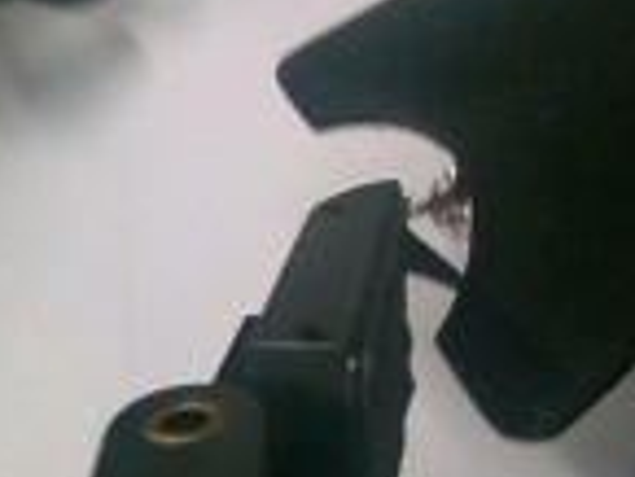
> At what distance from the camera does the spot at pixel x=291, y=426 appear? Give it in m. Reply in plain English.
In camera coordinates, the spot at pixel x=291, y=426 has a depth of 0.074 m.
> What's the depth to the spot at pixel x=45, y=461? Give it in m. Reply in plain English.
The spot at pixel x=45, y=461 is at a depth of 0.190 m.
> Tell me the distance from the viewpoint to the spot at pixel x=278, y=181. Give it in m. Reply in plain English.
The photo places the spot at pixel x=278, y=181 at a depth of 0.184 m.
> How much distance separates the camera from the spot at pixel x=615, y=225? Give it in m. Reply in plain English.
The distance from the camera to the spot at pixel x=615, y=225 comes out to 0.094 m.
